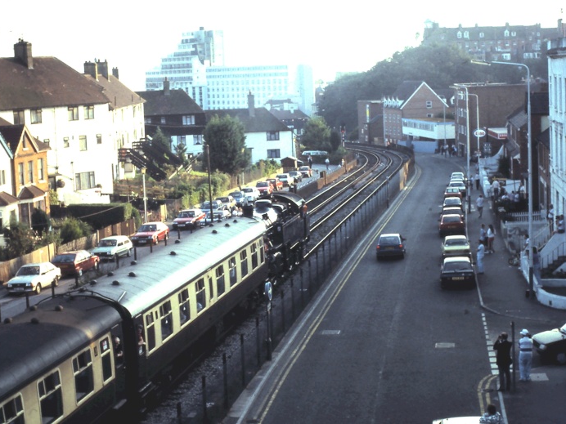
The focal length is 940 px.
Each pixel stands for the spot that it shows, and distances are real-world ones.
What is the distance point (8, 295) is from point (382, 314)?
16.9 metres

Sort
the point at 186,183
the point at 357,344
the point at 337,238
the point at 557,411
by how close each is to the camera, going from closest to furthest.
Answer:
the point at 557,411, the point at 357,344, the point at 337,238, the point at 186,183

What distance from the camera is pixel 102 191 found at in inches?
2897

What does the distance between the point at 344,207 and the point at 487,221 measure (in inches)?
492

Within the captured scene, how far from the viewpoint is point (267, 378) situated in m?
24.6

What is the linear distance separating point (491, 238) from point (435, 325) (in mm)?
15466

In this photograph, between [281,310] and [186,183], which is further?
[186,183]

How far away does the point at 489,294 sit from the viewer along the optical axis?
1372 inches

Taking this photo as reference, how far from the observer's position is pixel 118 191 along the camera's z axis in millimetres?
76082

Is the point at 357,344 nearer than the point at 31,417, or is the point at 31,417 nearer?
the point at 31,417

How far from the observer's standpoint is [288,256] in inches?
1548

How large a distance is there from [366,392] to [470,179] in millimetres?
55854

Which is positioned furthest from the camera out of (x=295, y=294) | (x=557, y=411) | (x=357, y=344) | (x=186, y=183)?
(x=186, y=183)

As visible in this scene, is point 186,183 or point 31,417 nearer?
point 31,417

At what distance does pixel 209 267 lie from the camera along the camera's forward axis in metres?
26.2

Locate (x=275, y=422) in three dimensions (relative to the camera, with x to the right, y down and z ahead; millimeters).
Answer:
(-173, 4715, 21095)

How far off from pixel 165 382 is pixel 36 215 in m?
34.1

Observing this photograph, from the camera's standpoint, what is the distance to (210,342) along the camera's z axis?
2668cm

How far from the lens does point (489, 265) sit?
135 feet

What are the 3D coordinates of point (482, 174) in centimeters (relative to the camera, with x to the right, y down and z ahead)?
(1673, -315, 7890)

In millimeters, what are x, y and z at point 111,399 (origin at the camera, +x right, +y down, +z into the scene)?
(-3392, 3708, 18708)

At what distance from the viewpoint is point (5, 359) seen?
610 inches

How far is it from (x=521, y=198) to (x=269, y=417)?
38200mm
